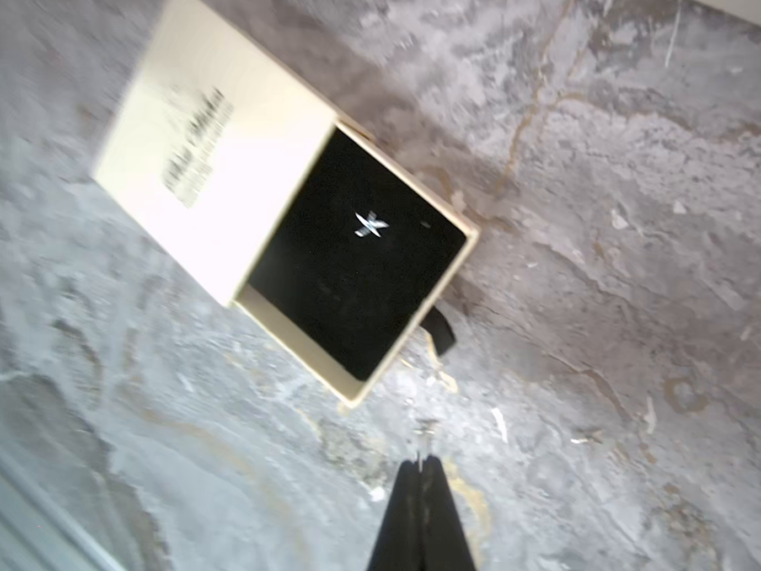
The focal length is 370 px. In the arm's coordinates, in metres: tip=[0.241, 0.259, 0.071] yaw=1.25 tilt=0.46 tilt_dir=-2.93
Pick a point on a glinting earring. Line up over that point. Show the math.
Glinting earring: at (426, 427)
Spot straight below the gripper: (461, 390)
Offset right in the image ≈ -0.015 m
Offset up in the image ≈ -0.016 m
Image right, in the arm's axes = (cos(yaw), sin(yaw)) = (cos(1.25), sin(1.25)) = (0.315, 0.949)
Image up, in the arm's axes = (-sin(yaw), cos(yaw)) = (-0.949, 0.315)
Move = offset right · image right + offset up · image up = -0.015 · (0.315, 0.949) + (-0.016) · (-0.949, 0.315) = (0.010, -0.019) m
Target = tip + move = (0.241, 0.259) + (0.010, -0.019) = (0.251, 0.240) m
Distance to move = √(0.010² + (-0.019)²) = 0.021 m
Already lined up (within 0.02 m)? 0.021 ≥ 0.02, so no
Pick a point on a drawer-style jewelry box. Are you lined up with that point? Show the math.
Drawer-style jewelry box: at (218, 133)
Spot straight below the gripper: (461, 390)
Offset right in the image ≈ -0.082 m
Offset up in the image ≈ 0.093 m
Image right, in the arm's axes = (cos(yaw), sin(yaw)) = (cos(1.25), sin(1.25)) = (0.315, 0.949)
Image up, in the arm's axes = (-sin(yaw), cos(yaw)) = (-0.949, 0.315)
Move = offset right · image right + offset up · image up = -0.082 · (0.315, 0.949) + 0.093 · (-0.949, 0.315) = (-0.114, -0.049) m
Target = tip + move = (0.241, 0.259) + (-0.114, -0.049) = (0.127, 0.210) m
Distance to move = √((-0.114)² + (-0.049)²) = 0.124 m
Lined up (within 0.02 m)? 0.124 ≥ 0.02, so no
